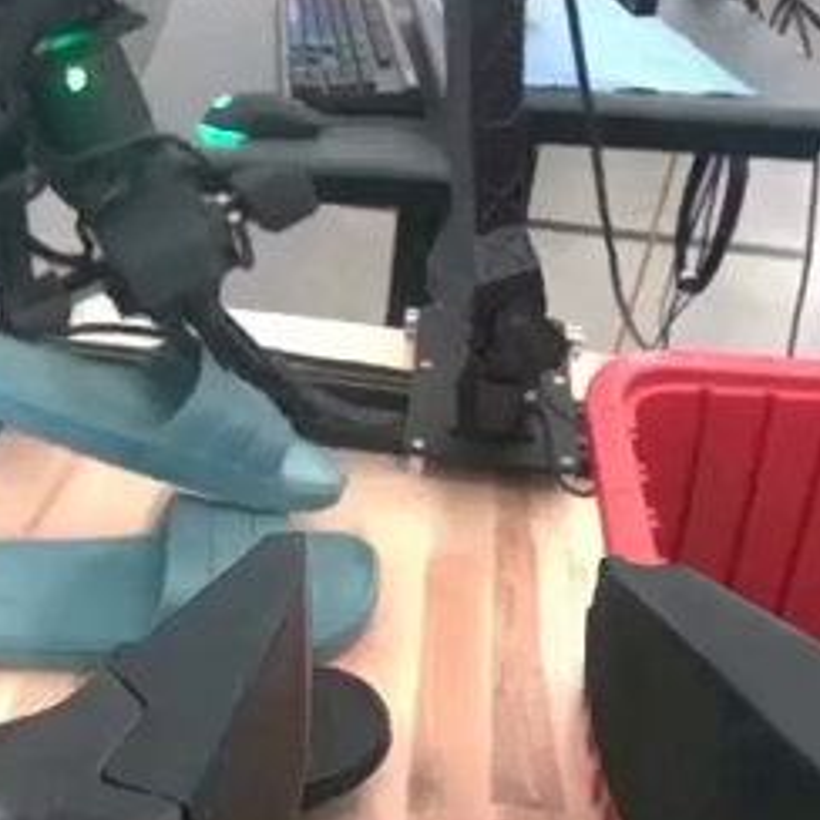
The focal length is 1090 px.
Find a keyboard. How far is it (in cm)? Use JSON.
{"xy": [344, 55], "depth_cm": 128.0}
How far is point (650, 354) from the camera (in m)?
0.561
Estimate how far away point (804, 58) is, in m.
1.237
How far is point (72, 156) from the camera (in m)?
0.549
